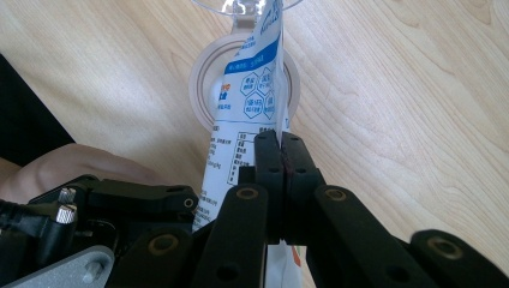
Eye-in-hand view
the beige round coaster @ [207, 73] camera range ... 0.18 m.
